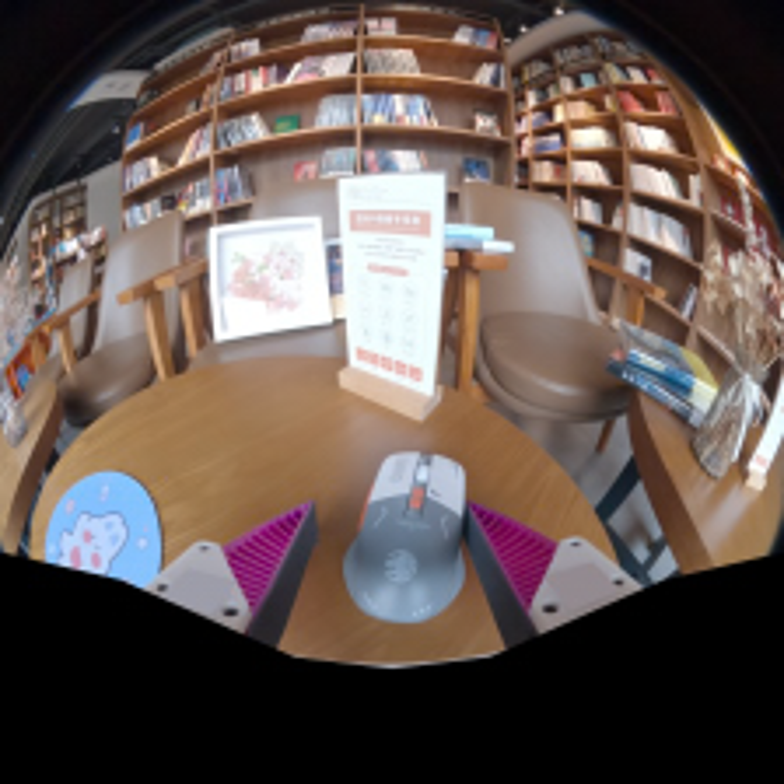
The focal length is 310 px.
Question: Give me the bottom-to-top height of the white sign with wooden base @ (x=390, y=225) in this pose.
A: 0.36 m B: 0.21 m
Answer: B

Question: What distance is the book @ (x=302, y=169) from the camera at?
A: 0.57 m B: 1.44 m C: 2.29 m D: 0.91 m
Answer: B

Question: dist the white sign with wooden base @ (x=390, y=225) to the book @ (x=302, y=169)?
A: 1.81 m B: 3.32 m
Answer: A

